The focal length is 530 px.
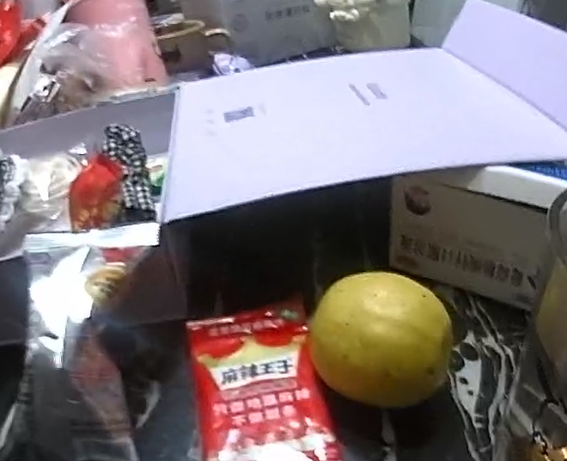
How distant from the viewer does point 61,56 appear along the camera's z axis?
41.8 cm

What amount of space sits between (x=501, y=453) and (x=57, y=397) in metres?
0.173

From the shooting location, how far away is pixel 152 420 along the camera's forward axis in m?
0.219

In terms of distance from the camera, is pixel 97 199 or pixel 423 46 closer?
pixel 97 199

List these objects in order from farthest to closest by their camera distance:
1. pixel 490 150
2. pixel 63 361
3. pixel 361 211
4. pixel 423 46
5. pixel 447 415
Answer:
pixel 423 46 → pixel 361 211 → pixel 490 150 → pixel 447 415 → pixel 63 361

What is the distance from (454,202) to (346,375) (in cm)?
11.1

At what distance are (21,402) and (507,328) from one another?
0.252 meters

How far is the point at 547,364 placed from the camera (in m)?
0.133

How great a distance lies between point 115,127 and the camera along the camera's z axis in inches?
14.76

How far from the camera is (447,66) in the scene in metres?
0.380

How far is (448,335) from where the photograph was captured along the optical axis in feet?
0.641

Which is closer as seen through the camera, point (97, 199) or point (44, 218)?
point (97, 199)

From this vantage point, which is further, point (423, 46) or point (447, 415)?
point (423, 46)

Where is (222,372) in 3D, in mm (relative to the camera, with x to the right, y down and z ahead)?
(-27, 63, 229)

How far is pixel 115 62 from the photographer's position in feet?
1.538

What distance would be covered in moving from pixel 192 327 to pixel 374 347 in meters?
0.108

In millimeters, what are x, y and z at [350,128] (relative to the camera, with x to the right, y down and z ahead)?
(37, -57, 290)

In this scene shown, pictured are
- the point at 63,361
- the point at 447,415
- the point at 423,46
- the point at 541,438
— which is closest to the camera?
the point at 541,438

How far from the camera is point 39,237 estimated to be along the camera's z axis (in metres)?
0.240

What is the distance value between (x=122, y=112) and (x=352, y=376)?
32.2 centimetres

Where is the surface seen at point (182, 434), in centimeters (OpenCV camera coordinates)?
(-4.3, 8.7, 21.1)

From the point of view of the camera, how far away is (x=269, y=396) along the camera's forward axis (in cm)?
21.5

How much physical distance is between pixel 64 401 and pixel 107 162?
17.4 cm
